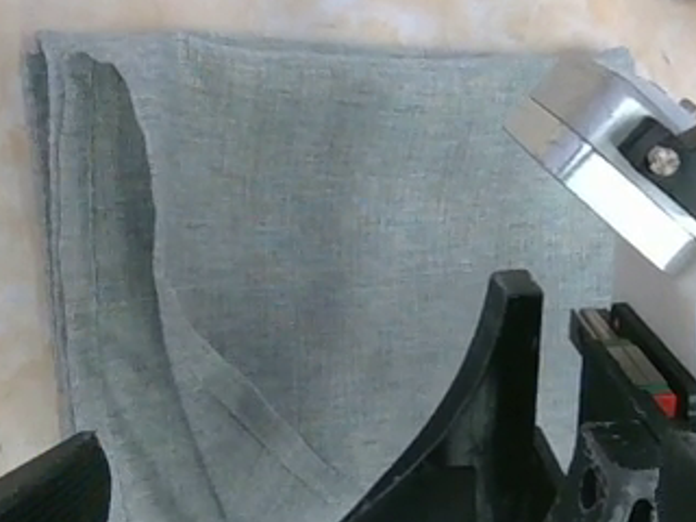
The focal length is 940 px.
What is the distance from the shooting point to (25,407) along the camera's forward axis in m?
0.282

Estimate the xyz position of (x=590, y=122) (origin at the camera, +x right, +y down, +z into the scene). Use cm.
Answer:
(4.6, -2.6, 17.8)

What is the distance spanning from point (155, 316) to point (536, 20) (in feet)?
0.658

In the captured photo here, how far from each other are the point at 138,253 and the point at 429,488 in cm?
12.0

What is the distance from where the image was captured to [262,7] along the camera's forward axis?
1.078 feet

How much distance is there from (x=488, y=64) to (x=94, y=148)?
0.525 feet

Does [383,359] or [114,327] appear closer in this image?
[114,327]

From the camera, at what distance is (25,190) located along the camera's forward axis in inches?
11.26

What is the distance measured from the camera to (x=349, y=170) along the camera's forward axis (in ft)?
1.117

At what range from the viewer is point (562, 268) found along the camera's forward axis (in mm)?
388

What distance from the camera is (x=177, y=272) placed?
308 millimetres

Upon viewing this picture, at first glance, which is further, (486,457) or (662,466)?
(486,457)

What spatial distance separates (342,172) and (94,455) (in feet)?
0.689

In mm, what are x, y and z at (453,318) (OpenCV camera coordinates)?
(41, 23, 360)

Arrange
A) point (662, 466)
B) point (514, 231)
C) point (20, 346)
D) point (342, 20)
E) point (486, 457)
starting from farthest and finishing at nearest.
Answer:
point (514, 231)
point (342, 20)
point (20, 346)
point (486, 457)
point (662, 466)

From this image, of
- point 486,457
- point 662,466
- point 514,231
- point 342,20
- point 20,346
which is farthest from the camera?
point 514,231

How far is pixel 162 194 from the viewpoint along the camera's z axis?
0.305 m

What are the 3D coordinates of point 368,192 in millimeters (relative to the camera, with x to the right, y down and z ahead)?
(8, -24, 344)

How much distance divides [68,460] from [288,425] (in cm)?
19.5

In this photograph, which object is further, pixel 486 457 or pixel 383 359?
pixel 383 359

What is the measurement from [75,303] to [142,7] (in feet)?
0.317

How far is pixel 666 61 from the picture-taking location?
0.428 m

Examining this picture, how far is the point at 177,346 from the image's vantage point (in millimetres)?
305
